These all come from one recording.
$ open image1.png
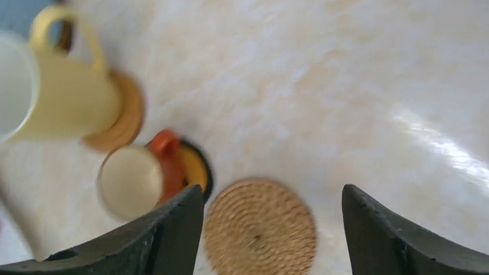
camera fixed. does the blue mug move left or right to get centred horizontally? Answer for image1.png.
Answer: right
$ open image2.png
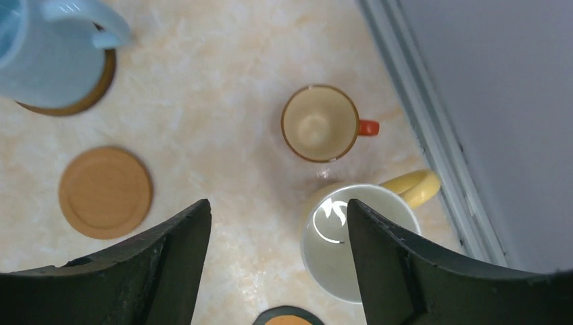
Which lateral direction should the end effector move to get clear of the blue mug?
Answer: right
